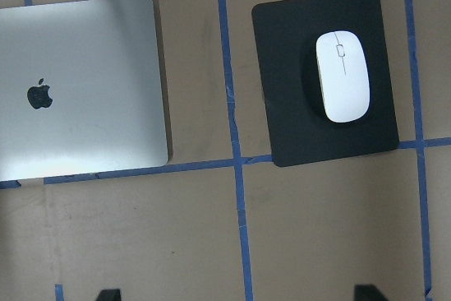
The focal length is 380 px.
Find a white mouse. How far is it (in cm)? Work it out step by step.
Position in the image: (341, 61)
Opposite edges: (336, 31), (350, 121)
Size in pixels = √((350 - 336)² + (121 - 31)²) = 91 px
Real size ≈ 10.9 cm
Depth = focal length · real size / size in pixels = 380 · 10.9 / 91 = 45.5 cm
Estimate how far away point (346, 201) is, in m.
0.490
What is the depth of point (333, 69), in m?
0.454
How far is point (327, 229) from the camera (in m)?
0.492
